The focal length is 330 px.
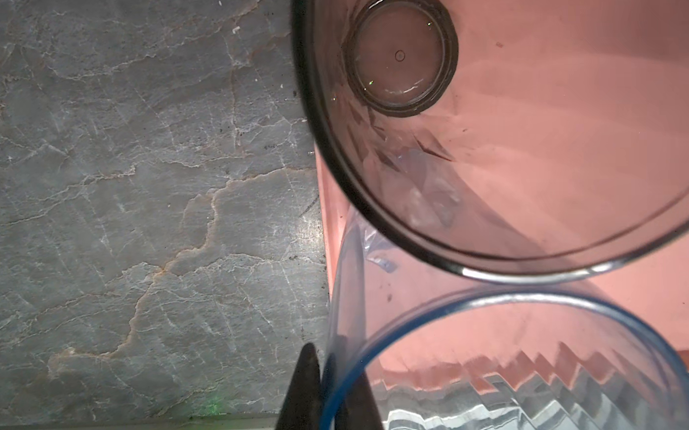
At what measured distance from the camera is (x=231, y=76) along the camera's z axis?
0.590 ft

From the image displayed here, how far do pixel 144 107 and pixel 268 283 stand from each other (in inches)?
5.09

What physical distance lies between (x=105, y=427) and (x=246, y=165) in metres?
0.238

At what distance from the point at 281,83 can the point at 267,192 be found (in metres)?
0.063

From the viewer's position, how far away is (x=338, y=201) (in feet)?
0.673

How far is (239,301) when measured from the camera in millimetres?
235

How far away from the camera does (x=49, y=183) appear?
0.652 feet

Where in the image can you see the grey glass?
(549, 100)

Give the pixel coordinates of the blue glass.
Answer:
(524, 407)

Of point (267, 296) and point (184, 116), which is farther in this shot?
point (267, 296)

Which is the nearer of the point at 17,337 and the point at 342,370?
the point at 342,370

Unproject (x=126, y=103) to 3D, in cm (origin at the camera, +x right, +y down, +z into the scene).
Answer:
(-12.8, -6.1, 18.3)

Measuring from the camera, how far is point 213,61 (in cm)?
17.6

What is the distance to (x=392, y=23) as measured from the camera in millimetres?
168

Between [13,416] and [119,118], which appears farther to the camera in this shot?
[13,416]

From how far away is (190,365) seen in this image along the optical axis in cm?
25.4

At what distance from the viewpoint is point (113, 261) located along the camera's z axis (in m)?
0.220

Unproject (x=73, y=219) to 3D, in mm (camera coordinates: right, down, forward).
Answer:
(-175, 2, 208)

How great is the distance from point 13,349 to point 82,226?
11.6 centimetres
